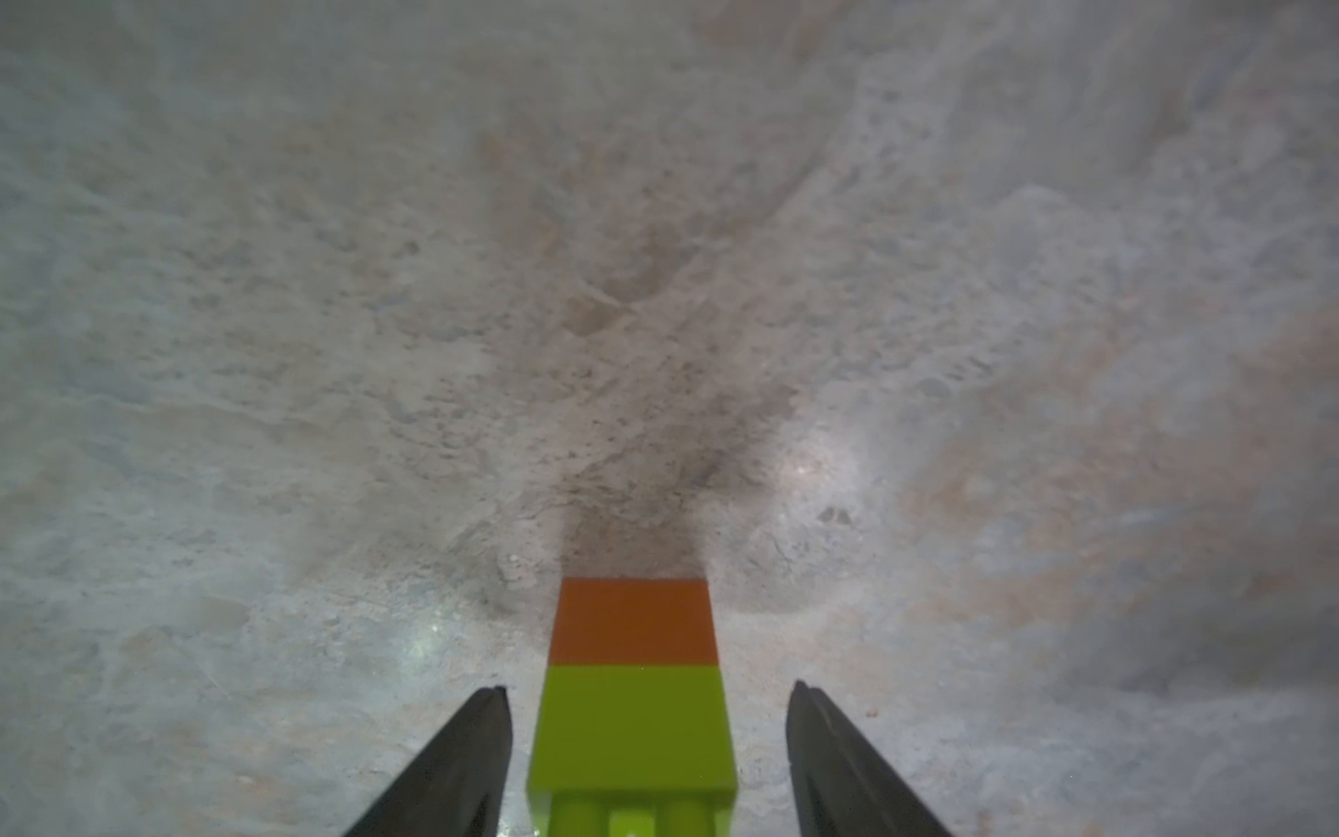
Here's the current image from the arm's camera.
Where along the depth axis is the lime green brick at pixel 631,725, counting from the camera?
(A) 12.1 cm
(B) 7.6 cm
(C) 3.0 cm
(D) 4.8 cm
B

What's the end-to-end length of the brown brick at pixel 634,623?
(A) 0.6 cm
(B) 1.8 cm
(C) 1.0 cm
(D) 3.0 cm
D

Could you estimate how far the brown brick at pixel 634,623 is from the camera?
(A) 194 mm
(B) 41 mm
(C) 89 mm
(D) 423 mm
C

